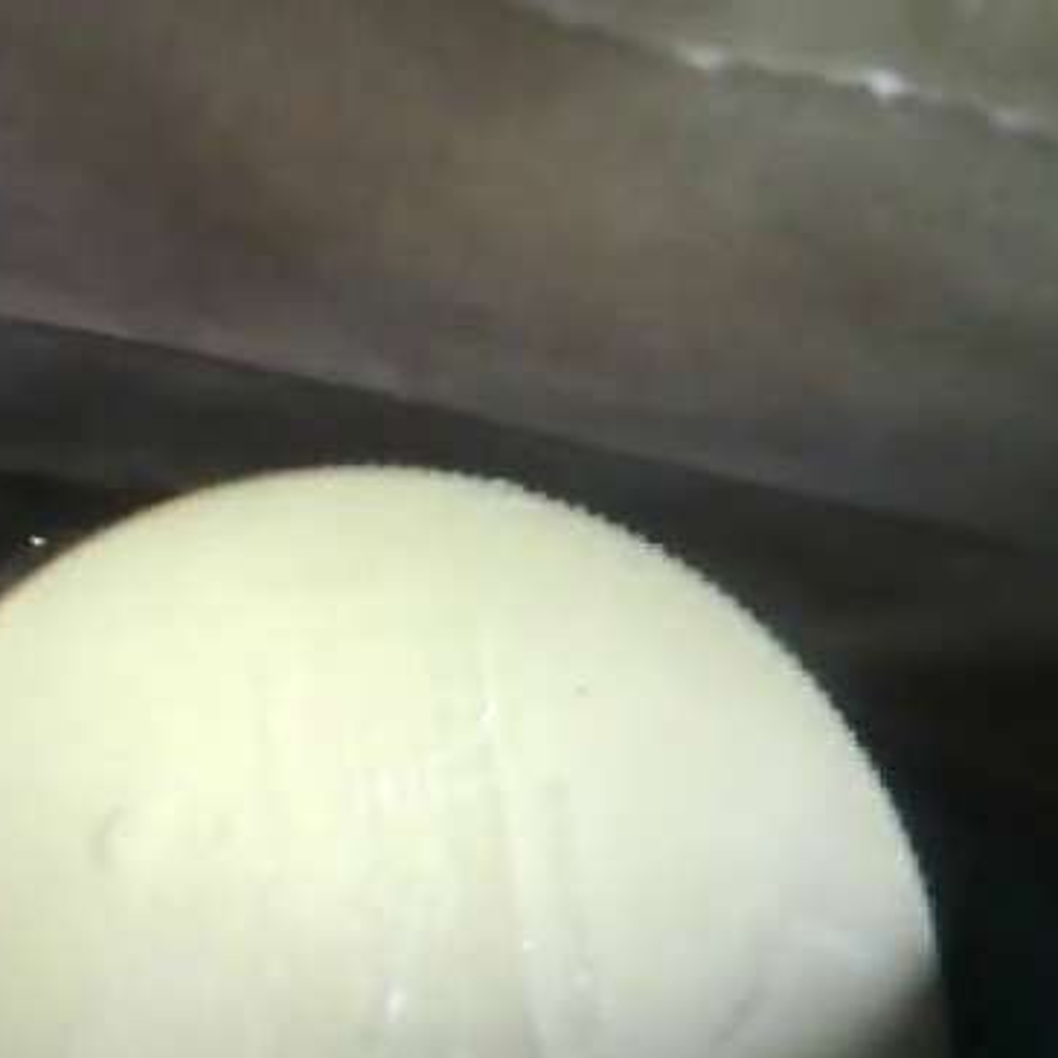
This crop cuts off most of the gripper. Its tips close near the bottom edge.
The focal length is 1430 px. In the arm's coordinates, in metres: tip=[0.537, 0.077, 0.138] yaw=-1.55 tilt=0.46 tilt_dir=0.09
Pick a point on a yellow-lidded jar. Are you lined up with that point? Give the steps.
Yellow-lidded jar: pixel (367, 963)
Where the gripper would land: (352, 1041)
Offset right in the image ≈ 0.000 m
Offset up in the image ≈ 0.013 m
Image right, in the arm's axes = (cos(yaw), sin(yaw)) = (cos(-1.55), sin(-1.55)) = (0.021, -1.000)
Image up, in the arm's axes = (-sin(yaw), cos(yaw)) = (1.000, 0.021)
Move = offset right × image right + offset up × image up = 0.000 × (0.021, -1.000) + 0.013 × (1.000, 0.021) = (0.013, 0.000) m
New position = tip + move = (0.537, 0.077) + (0.013, 0.000) = (0.550, 0.077) m
Distance to move = √(0.013² + 0.000²) = 0.013 m
Lined up (within 0.02 m)? 0.013 < 0.02, so yes
